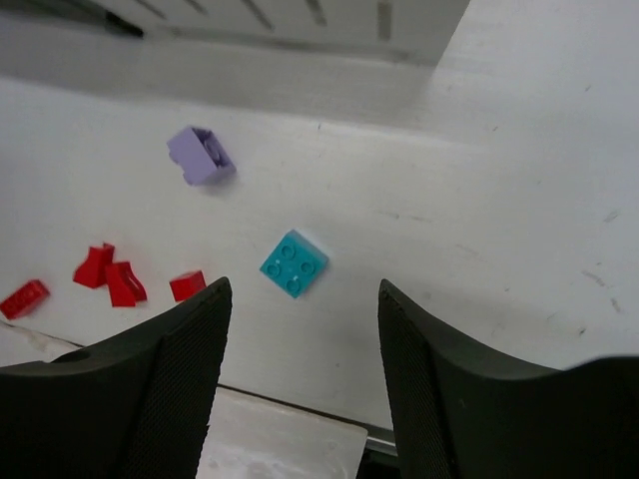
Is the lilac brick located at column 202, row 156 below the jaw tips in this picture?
No.

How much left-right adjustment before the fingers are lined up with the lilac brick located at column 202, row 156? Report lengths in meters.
Left 0.066 m.

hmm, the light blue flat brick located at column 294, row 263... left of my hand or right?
Left.

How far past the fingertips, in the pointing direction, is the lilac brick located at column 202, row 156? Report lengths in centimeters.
Roughly 10.9 cm.

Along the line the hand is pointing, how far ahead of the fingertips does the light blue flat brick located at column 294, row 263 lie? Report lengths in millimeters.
Roughly 69 mm.

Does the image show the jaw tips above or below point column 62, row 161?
Below.

